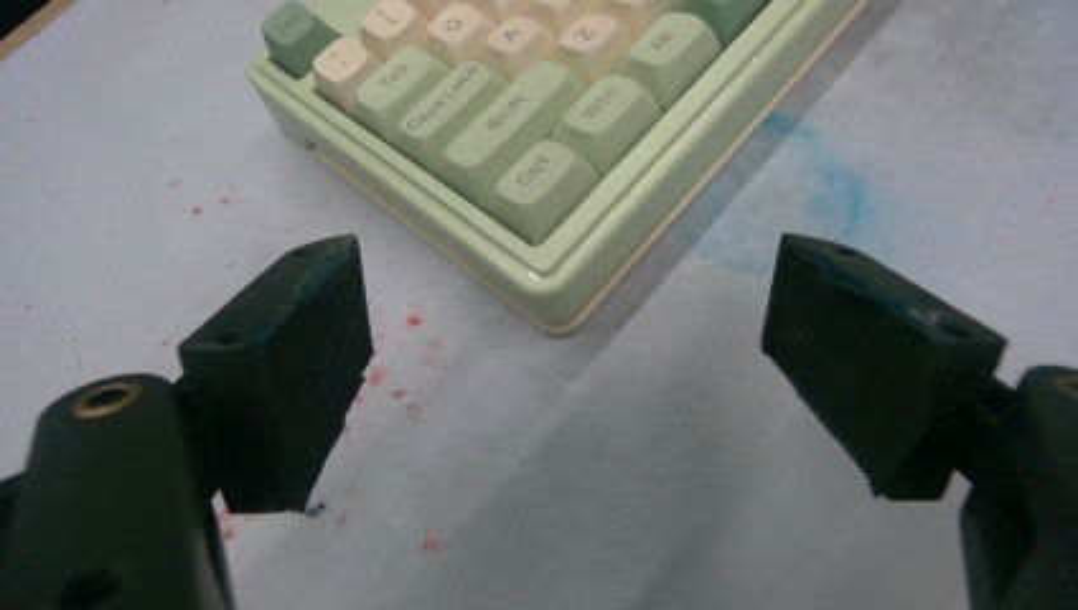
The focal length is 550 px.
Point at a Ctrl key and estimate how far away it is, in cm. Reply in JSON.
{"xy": [552, 179], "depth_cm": 12.3}
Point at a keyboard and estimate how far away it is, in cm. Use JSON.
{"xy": [532, 120], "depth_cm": 13.3}
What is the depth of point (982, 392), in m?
0.070
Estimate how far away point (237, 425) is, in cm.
7.1
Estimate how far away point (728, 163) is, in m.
0.147
